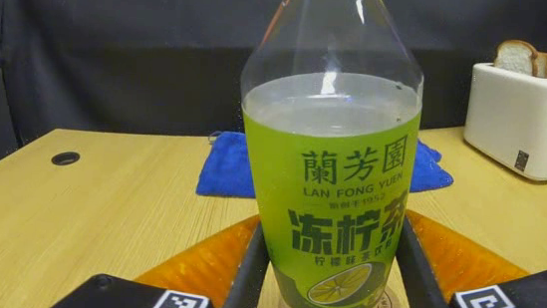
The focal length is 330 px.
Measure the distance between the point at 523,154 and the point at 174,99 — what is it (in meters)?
0.547

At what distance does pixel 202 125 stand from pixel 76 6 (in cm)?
36.8

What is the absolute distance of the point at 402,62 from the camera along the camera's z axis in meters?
0.078

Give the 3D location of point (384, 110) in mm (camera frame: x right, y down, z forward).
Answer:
(28, -12, 76)

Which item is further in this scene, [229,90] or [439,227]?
[229,90]

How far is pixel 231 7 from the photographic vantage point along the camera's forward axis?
44.3 cm

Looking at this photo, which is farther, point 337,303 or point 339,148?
point 337,303

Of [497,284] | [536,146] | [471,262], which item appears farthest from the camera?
[536,146]

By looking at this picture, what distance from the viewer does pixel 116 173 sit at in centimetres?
41.4

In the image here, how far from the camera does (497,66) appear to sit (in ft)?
1.214

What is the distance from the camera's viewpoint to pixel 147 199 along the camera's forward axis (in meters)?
0.360

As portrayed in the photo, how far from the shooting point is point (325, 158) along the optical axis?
0.080 metres

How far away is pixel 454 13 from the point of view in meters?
0.398

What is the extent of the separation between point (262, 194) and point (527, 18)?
60.0 cm

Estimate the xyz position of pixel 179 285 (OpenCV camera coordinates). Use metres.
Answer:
(-0.033, 0.053, 0.097)

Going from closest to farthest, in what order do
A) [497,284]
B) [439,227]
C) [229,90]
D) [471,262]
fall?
[497,284], [471,262], [439,227], [229,90]

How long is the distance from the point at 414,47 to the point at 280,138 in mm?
451

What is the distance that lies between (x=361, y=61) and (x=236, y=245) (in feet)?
0.313

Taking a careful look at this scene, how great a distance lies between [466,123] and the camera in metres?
0.437

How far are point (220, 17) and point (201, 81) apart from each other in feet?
0.404

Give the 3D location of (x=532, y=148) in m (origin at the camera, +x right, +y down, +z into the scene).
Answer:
(0.315, 0.012, 0.296)

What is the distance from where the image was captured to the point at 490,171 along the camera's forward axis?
0.361 metres

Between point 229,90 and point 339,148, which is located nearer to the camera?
point 339,148
